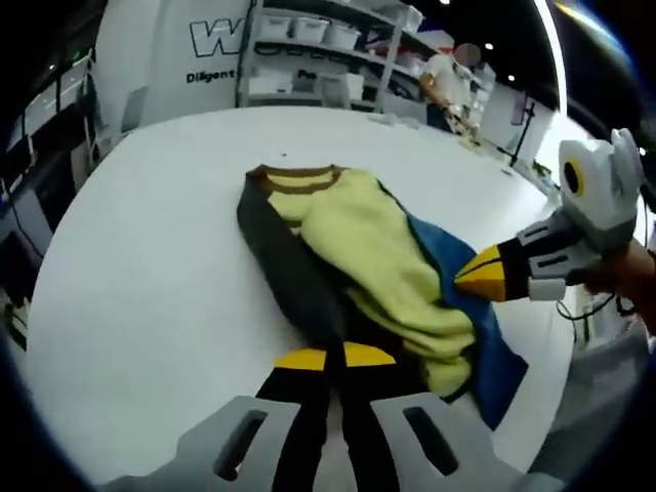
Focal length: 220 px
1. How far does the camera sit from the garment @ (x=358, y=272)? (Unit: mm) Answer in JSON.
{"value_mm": 129}
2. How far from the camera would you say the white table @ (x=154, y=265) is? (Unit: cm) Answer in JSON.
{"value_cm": 15.8}
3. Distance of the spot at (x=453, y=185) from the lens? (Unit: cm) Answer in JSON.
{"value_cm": 44.6}
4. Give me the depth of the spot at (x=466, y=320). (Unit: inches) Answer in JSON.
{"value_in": 4.9}
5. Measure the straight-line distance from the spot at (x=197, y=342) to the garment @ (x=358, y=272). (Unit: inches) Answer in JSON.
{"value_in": 5.0}
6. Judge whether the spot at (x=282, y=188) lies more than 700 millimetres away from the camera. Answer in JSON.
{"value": false}
